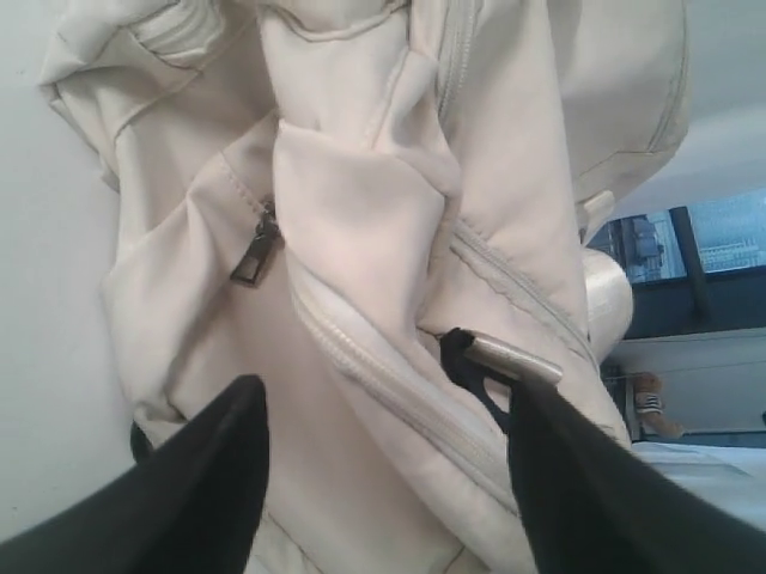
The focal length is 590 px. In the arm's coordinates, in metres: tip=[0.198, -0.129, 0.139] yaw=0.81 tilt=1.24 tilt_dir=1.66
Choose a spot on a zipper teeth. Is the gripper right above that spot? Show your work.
Zipper teeth: pixel (389, 388)
Where the gripper would land: (13, 452)
Gap right in the picture ~ 0.019 m
Gap up in the picture ~ 0.010 m
Picture right, in the arm's axes = (cos(yaw), sin(yaw)) = (cos(0.81), sin(0.81)) = (0.689, 0.724)
Picture up, in the arm's axes = (-sin(yaw), cos(yaw)) = (-0.724, 0.689)
Move = gap right * picture right + gap up * picture up = 0.019 * (0.689, 0.724) + 0.010 * (-0.724, 0.689) = (0.006, 0.021) m
New position = tip + move = (0.198, -0.129) + (0.006, 0.021) = (0.204, -0.108) m
Length of the move = sqrt(0.006**2 + 0.021**2) = 0.022 m
Lined up (within 0.02 m)? 0.022 >= 0.02, so no
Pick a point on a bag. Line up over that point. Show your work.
Bag: pixel (357, 179)
Where the gripper would land: (13, 452)
Gap right in the picture ~ -0.004 m
Gap up in the picture ~ 0.056 m
Picture right, in the arm's axes = (cos(yaw), sin(yaw)) = (cos(0.81), sin(0.81)) = (0.689, 0.724)
Picture up, in the arm's axes = (-sin(yaw), cos(yaw)) = (-0.724, 0.689)
Move = gap right * picture right + gap up * picture up = -0.004 * (0.689, 0.724) + 0.056 * (-0.724, 0.689) = (-0.043, 0.036) m
New position = tip + move = (0.198, -0.129) + (-0.043, 0.036) = (0.155, -0.093) m
Length of the move = sqrt((-0.043)**2 + 0.036**2) = 0.056 m
Lined up before moving (within 0.02 m)? 0.056 >= 0.02, so no
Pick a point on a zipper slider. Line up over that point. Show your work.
Zipper slider: pixel (256, 260)
Where the gripper would land: (13, 452)
Gap right in the picture ~ 0.060 m
Gap up in the picture ~ 0.079 m
Picture right, in the arm's axes = (cos(yaw), sin(yaw)) = (cos(0.81), sin(0.81)) = (0.689, 0.724)
Picture up, in the arm's axes = (-sin(yaw), cos(yaw)) = (-0.724, 0.689)
Move = gap right * picture right + gap up * picture up = 0.060 * (0.689, 0.724) + 0.079 * (-0.724, 0.689) = (-0.016, 0.098) m
New position = tip + move = (0.198, -0.129) + (-0.016, 0.098) = (0.182, -0.031) m
Length of the move = sqrt((-0.016)**2 + 0.098**2) = 0.099 m
Lined up before moving (within 0.02 m)? 0.099 >= 0.02, so no
